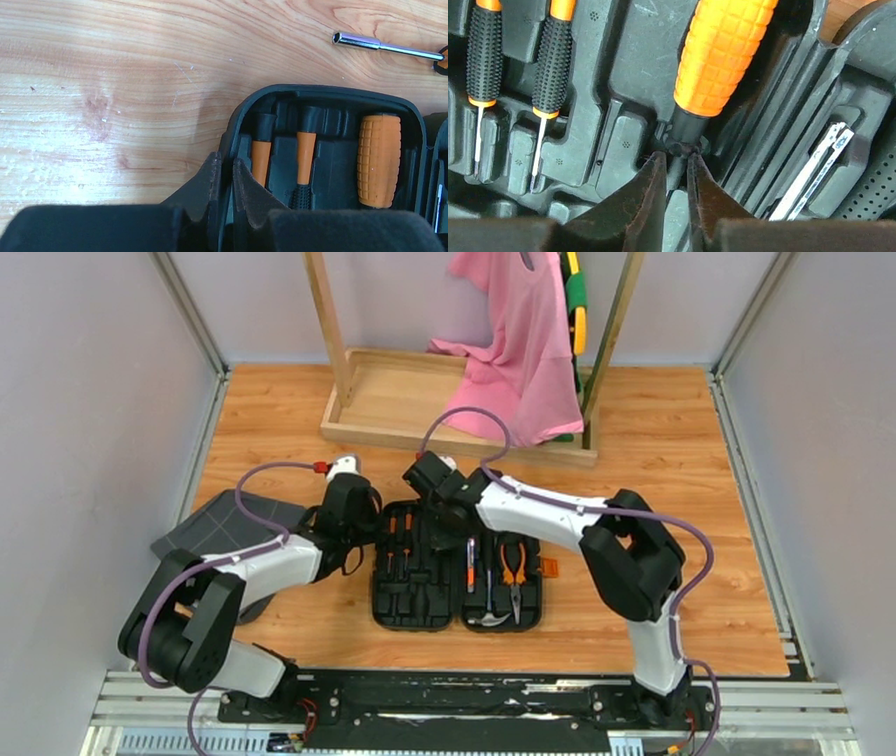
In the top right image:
how far is the fat ribbed orange handle at column 729, row 32 off the gripper centerline, left or right? A rough figure will do.
=> 2 cm to the right.
Should the hand be moved left or right to match up with the black plastic hinged tool case at column 638, row 6?
[a] right
[b] left
=> b
From where this photo was taken, how far away is the fat ribbed orange handle at column 729, row 32?
[a] 7 cm
[b] 11 cm
[c] 17 cm
[d] 5 cm
=> b
How deep is the black plastic hinged tool case at column 638, row 6 relative to the fingertips, in the gripper's pointing direction?
[a] 7 cm
[b] 3 cm
=> b
